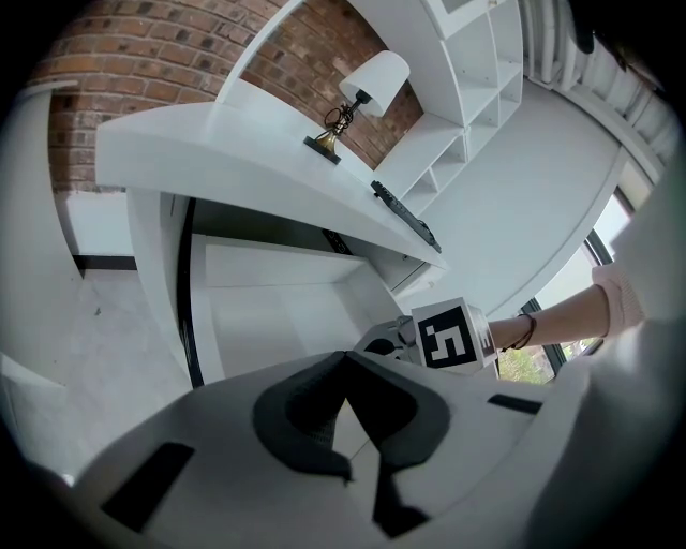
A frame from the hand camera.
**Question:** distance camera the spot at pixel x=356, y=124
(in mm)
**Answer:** 569 millimeters

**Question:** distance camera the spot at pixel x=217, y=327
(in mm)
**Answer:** 155 millimeters

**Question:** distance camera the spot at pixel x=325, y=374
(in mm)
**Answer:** 82 millimeters

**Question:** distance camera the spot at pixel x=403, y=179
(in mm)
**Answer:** 653 millimeters

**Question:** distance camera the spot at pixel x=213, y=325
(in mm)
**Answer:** 154 millimeters

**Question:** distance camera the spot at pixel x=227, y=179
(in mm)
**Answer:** 38 millimeters

